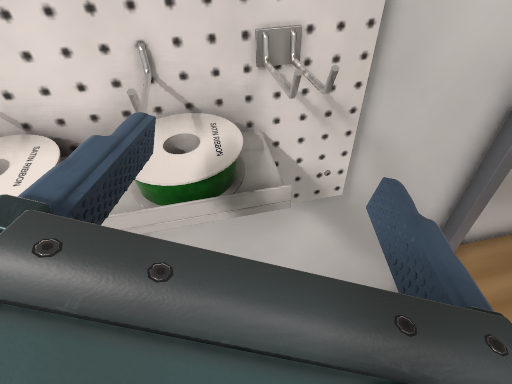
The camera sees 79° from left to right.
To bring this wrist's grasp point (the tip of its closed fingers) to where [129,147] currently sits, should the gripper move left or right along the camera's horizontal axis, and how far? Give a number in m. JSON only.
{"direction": "left", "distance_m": 0.053}

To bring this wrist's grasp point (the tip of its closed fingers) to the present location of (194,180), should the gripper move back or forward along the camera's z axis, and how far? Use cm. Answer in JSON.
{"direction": "forward", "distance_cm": 4.4}

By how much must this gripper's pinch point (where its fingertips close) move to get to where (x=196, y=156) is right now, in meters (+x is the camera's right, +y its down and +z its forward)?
(-0.047, -0.011, 0.062)

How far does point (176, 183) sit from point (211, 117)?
3.22 inches

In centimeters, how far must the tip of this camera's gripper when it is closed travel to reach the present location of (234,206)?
6.7

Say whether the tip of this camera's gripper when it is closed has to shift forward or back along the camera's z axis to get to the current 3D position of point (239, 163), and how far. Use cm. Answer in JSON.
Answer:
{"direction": "forward", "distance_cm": 9.9}

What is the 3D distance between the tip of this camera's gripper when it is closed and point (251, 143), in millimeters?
125

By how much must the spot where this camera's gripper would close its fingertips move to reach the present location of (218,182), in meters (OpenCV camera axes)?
(-0.032, 0.007, 0.063)

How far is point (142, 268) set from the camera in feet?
0.192

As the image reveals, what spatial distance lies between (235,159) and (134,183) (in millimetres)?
84

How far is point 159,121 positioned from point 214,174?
0.278 ft

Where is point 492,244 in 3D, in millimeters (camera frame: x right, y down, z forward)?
(429, 95, 563)

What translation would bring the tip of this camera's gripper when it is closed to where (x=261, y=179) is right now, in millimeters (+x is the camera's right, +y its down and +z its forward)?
(-2, 4, 85)

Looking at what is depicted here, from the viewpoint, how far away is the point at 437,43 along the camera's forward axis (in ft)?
0.974

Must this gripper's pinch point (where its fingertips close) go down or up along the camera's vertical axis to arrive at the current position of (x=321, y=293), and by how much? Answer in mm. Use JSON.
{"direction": "down", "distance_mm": 35}

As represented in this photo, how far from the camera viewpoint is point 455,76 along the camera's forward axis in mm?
326

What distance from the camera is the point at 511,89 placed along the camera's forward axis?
1.163 ft

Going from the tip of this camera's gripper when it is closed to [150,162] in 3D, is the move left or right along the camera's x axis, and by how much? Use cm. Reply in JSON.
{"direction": "left", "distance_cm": 7.8}

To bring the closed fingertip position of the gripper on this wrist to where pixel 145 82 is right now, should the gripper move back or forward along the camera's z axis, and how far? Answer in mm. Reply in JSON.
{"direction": "forward", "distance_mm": 63}

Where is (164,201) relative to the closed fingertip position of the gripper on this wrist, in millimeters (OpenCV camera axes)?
(-69, 20, 61)
